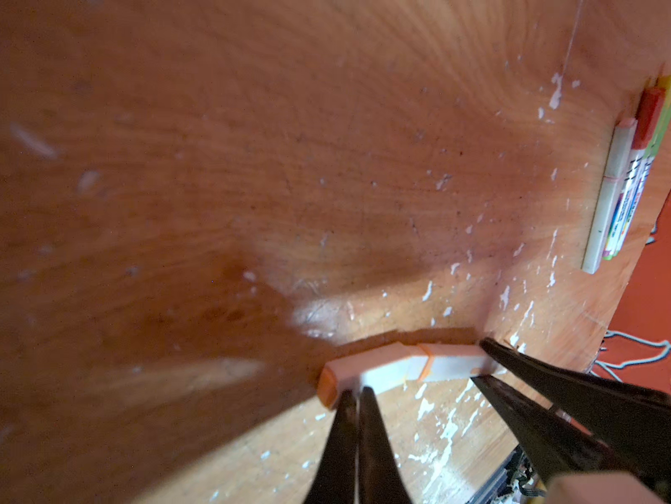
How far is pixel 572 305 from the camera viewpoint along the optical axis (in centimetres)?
28.8

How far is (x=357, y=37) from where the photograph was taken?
66mm

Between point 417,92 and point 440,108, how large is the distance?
12 millimetres

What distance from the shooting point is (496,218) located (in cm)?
13.2

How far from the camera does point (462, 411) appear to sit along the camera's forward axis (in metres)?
0.194

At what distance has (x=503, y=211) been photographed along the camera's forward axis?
0.135 m

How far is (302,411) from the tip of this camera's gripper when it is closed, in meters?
0.017

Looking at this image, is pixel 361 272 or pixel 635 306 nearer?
pixel 361 272

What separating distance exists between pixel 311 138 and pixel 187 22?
0.098 ft

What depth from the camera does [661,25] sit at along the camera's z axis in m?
0.175

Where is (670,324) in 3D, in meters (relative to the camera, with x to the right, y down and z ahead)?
(0.644, 0.130, 0.507)

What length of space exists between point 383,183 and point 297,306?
4.3 cm

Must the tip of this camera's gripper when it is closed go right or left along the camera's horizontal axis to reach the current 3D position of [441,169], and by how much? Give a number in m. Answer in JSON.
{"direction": "right", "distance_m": 0.033}

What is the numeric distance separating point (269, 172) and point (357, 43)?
36 mm

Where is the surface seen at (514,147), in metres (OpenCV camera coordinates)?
(0.081, -0.044, 0.121)

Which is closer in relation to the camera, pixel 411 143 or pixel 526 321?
pixel 411 143

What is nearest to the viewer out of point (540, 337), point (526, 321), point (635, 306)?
point (526, 321)

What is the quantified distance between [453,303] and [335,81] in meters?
0.109

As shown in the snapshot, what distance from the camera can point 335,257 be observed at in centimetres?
8.5

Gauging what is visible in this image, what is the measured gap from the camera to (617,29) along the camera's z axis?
0.458ft

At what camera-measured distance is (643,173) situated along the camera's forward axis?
23.8 centimetres

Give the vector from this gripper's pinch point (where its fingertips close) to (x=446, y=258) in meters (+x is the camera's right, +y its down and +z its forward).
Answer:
(0.043, -0.045, 0.024)

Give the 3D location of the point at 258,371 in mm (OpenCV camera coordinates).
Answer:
(-22, 32, 84)

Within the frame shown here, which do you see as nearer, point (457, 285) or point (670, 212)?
point (457, 285)

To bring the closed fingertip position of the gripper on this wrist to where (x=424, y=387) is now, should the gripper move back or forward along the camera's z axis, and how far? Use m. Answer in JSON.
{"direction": "forward", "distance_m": 0.053}

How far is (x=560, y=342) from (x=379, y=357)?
32.2cm

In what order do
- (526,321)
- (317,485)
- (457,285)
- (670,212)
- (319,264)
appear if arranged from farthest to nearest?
(670,212) → (526,321) → (457,285) → (319,264) → (317,485)
